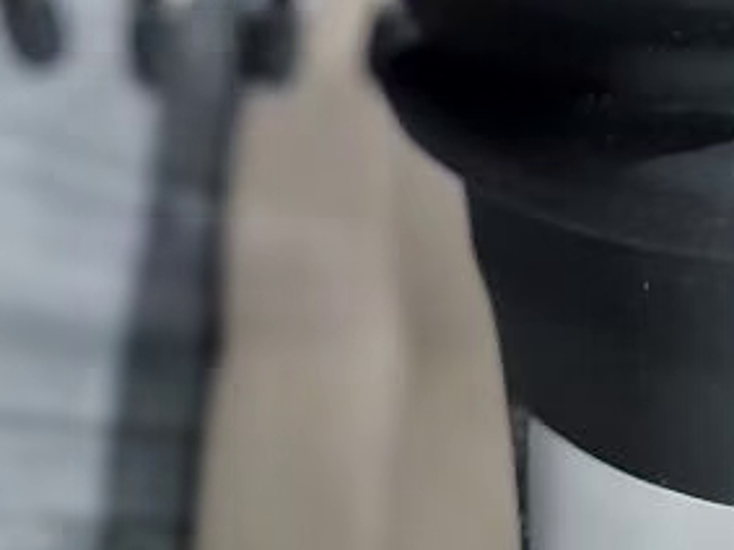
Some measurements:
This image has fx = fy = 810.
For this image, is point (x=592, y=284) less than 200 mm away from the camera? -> Yep
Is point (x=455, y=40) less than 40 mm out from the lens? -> Nope
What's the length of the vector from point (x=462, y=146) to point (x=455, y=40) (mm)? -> 11 mm
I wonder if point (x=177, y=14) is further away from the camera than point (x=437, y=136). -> Yep
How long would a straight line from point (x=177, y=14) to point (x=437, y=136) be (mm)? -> 144 mm
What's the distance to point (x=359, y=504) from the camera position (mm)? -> 466 mm
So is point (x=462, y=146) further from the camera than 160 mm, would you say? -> Nope
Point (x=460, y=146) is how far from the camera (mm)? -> 82 mm
